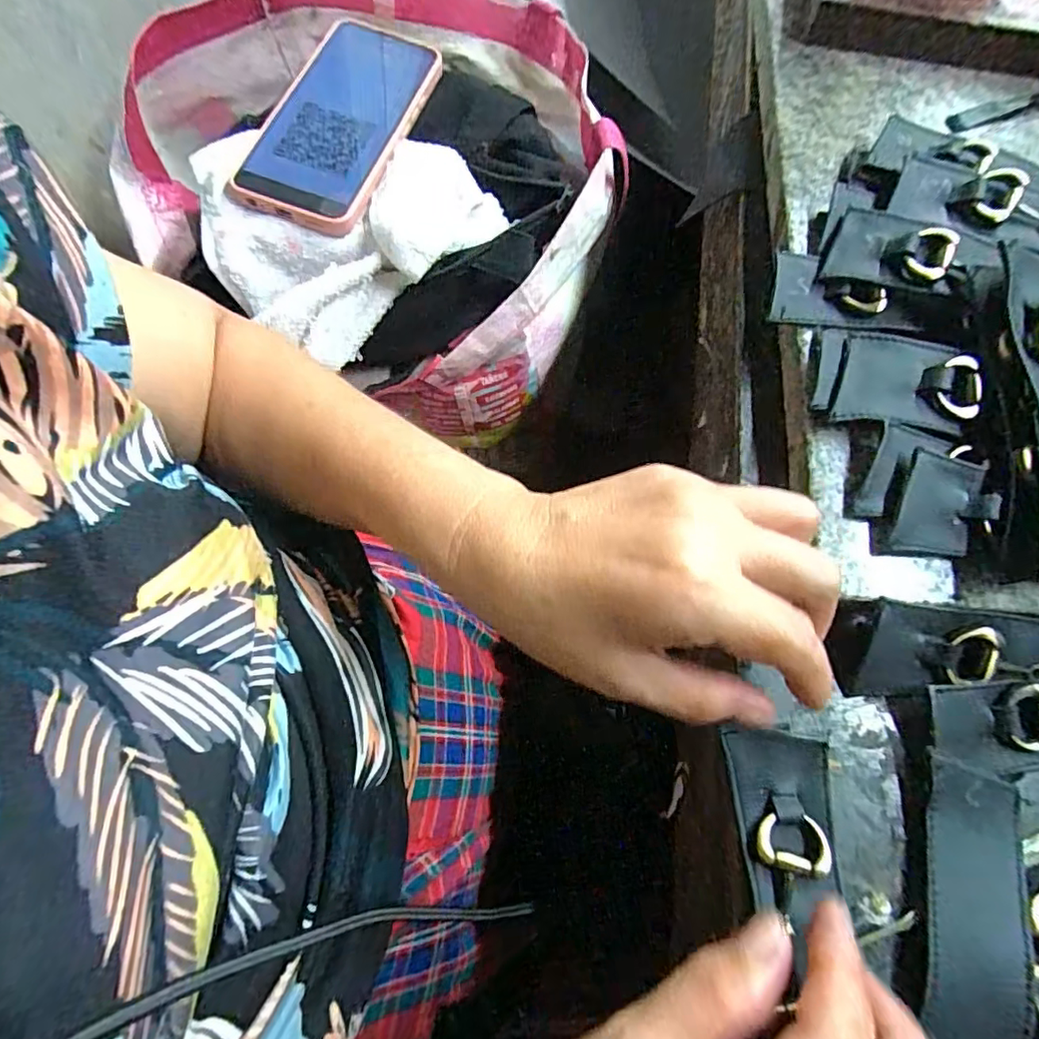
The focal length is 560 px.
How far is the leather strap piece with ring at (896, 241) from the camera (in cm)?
24.6
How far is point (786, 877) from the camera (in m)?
0.20
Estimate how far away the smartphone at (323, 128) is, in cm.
36.1
